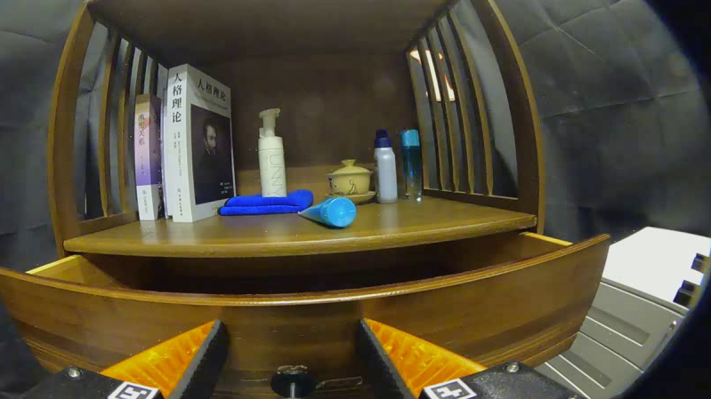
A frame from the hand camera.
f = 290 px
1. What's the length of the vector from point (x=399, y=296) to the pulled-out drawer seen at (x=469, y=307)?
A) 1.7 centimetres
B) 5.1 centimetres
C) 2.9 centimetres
B)
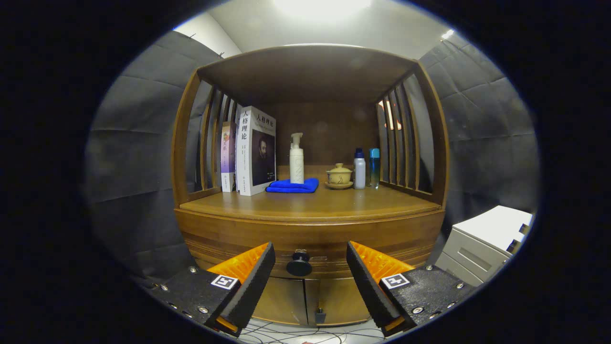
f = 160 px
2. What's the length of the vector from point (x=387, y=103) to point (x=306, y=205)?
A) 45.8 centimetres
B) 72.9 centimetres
A)
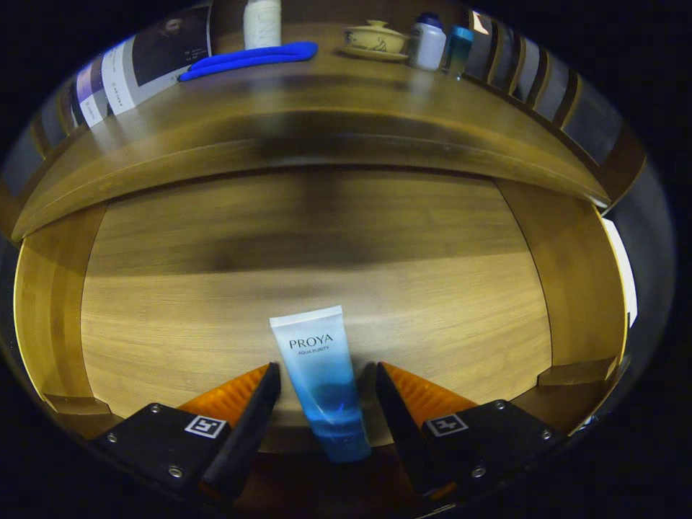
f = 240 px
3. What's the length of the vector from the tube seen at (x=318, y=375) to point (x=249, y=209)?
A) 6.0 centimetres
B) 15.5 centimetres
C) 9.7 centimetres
B)
